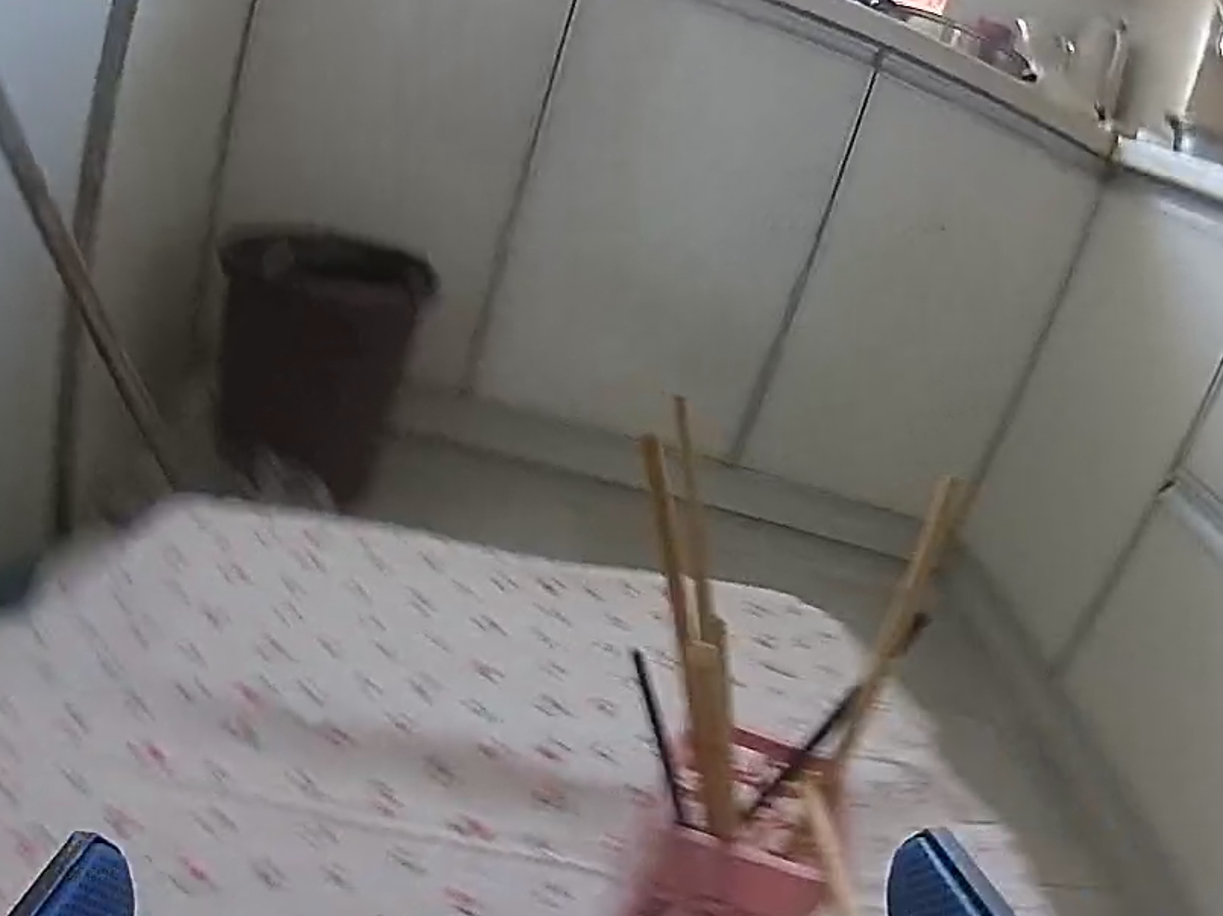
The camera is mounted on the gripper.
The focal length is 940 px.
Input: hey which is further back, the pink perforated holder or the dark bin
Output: The dark bin
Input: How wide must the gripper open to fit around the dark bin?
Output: About 212mm
